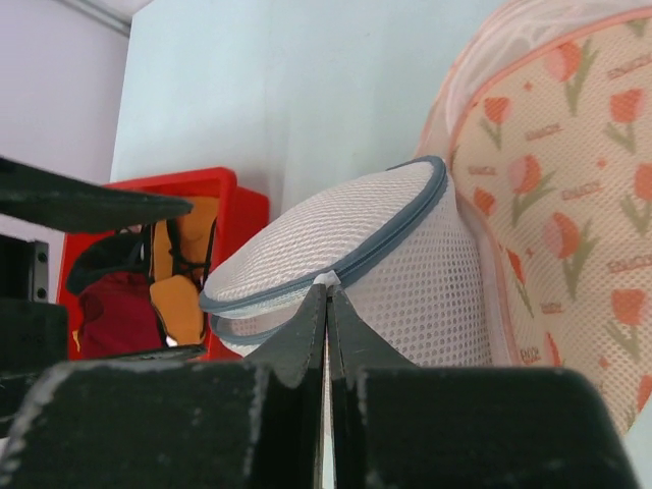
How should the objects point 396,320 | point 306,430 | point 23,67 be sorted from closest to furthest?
point 306,430 < point 396,320 < point 23,67

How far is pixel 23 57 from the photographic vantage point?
2.240 ft

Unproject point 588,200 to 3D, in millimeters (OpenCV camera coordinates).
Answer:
(161, -29, 246)

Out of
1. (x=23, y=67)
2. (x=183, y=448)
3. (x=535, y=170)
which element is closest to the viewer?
(x=183, y=448)

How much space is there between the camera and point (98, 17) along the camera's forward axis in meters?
0.77

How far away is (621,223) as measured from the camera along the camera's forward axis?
23.0cm

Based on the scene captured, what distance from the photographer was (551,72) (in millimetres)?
274

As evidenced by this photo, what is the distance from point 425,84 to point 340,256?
0.870 feet

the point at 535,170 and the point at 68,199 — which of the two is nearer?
the point at 68,199

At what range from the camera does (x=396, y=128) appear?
37.9 centimetres

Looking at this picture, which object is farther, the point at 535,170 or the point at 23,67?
the point at 23,67

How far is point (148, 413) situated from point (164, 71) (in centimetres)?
79.1

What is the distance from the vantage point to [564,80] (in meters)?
0.27

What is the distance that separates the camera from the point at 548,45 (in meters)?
0.28

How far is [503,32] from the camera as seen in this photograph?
301 millimetres

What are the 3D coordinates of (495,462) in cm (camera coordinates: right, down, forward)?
(1.2, 1.6, 2.9)

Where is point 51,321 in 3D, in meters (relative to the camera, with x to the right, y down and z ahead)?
(-0.148, 0.039, 0.208)

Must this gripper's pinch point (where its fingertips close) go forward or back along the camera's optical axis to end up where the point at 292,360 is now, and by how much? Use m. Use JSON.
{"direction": "back", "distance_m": 0.071}

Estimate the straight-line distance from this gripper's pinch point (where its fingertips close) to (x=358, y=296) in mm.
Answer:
20

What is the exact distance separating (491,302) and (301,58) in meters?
0.39

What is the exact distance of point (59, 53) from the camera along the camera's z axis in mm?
722

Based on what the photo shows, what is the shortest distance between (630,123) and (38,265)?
349mm

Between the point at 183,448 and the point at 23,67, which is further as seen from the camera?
the point at 23,67

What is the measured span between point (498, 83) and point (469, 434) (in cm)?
32.7

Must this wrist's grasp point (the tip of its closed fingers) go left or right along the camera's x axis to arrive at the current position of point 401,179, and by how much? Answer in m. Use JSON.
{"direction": "right", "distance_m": 0.039}

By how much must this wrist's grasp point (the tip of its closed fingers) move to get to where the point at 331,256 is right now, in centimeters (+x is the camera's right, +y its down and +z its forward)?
(0.2, -1.3, 1.9)

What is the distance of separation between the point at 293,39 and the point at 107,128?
0.50 meters
